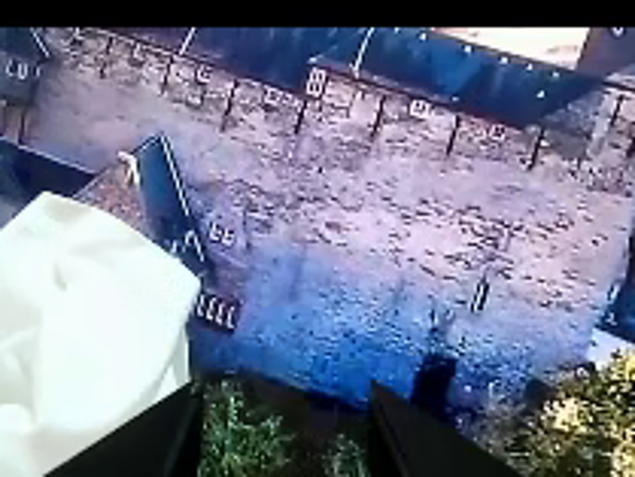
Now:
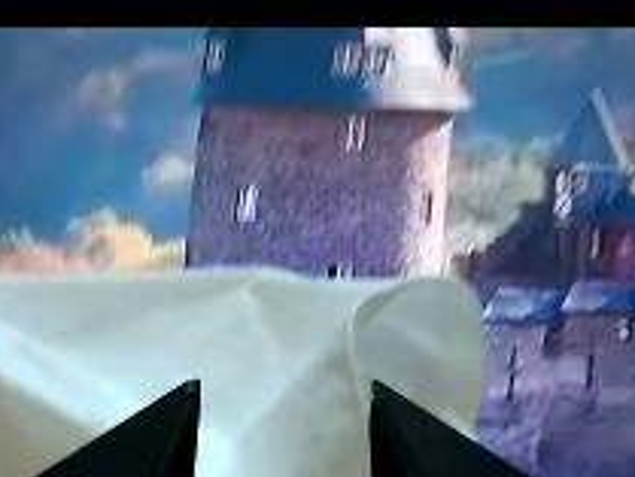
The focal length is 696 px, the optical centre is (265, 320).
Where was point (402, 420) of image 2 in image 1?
on the gripper
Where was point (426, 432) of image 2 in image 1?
on the gripper
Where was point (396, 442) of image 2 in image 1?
on the gripper
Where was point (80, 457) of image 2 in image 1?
on the gripper
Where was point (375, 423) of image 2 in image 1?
on the gripper
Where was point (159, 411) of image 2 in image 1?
on the gripper
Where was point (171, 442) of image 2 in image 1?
on the gripper
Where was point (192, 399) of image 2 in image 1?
on the gripper
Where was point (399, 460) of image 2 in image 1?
on the gripper
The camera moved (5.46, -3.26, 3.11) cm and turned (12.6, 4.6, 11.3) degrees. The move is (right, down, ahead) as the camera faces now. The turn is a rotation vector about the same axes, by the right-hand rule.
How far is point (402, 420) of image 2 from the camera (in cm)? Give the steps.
Same point in image 1: it moves with the camera, so can't triangulate
Depth by eye ~ 14.0 cm
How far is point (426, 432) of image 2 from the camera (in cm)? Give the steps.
Same point in image 1: it moves with the camera, so can't triangulate
Depth by eye ~ 13.4 cm
